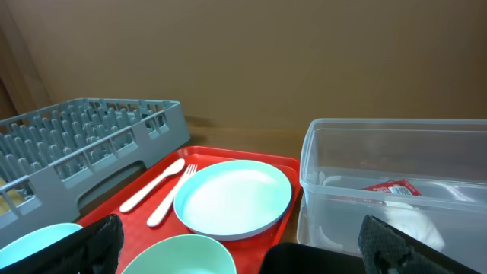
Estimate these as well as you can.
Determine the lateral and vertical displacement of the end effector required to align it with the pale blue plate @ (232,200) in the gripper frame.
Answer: Move 0.016 meters left and 0.186 meters down.
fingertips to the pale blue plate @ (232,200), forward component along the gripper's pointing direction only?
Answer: 0.244 meters along the approach axis.
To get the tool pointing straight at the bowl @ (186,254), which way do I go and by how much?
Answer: Shift 0.062 meters left and 0.166 meters down.
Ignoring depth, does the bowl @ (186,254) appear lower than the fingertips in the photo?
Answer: Yes.
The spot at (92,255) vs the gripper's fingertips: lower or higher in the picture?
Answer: The spot at (92,255) is lower in the picture.
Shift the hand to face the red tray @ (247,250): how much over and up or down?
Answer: Go 0.007 meters right and 0.186 meters down.
